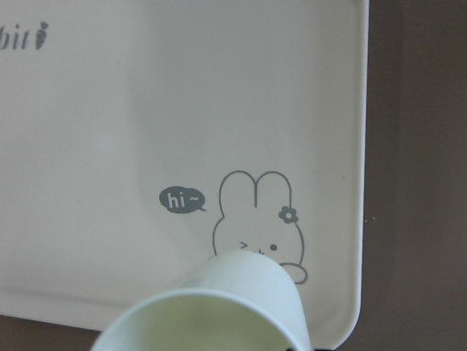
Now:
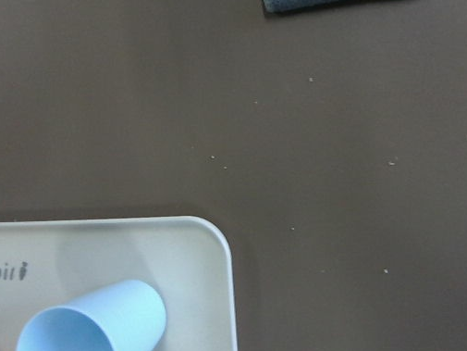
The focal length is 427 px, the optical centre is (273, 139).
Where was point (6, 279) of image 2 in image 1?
[16, 49]
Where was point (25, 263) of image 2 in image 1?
[45, 23]
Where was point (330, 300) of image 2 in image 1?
out of view
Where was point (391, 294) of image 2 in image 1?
out of view
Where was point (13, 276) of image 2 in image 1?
[25, 45]
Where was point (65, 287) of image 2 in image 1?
[100, 59]
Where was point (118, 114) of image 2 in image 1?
out of view
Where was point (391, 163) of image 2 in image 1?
out of view
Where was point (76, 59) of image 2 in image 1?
out of view
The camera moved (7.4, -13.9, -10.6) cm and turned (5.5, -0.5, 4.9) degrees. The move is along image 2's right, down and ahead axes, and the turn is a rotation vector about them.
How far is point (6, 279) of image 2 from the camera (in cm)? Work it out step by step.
In image 1: (16, 49)
Lens distortion: small
With the camera's turn undone = (16, 49) rotated by (-5.5, 0.5, -4.9) degrees = (19, 113)
Parallax in y = 113 - 279 = -166 px
Pixels from centre = 113 - 139 = -26 px
Depth = (focal length * move down - pixels from centre * move ahead) / parallax = (427 * (-13.9) - (-26) * (-10.6)) / (-166) = (-5935.3 - 275.6) / (-166) = -6210.9 / (-166) = 37.4 cm
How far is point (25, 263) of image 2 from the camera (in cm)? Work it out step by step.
In image 1: (45, 23)
Lens distortion: small
With the camera's turn undone = (45, 23) rotated by (-5.5, 0.5, -4.9) degrees = (47, 85)
Parallax in y = 85 - 263 = -178 px
Pixels from centre = 85 - 139 = -54 px
Depth = (focal length * move down - pixels from centre * move ahead) / parallax = (427 * (-13.9) - (-54) * (-10.6)) / (-178) = (-5935.3 - 572.4) / (-178) = -6507.7 / (-178) = 36.6 cm
